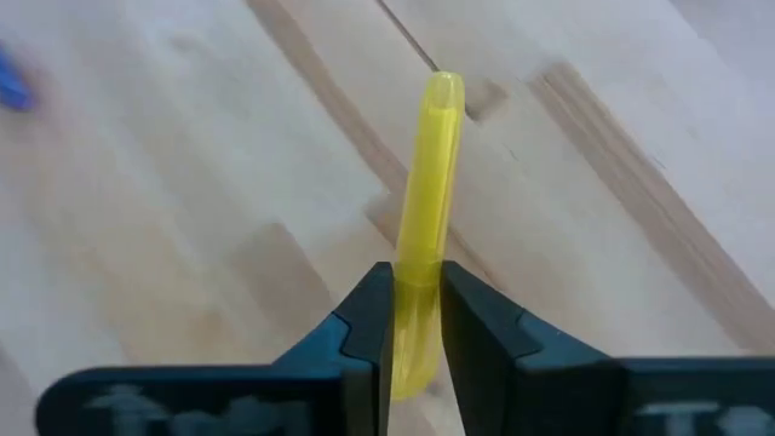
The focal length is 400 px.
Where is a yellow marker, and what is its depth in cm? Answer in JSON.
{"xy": [431, 176], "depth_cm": 9.8}
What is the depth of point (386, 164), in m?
0.16
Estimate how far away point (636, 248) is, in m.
0.15
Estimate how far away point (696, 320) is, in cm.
15.1
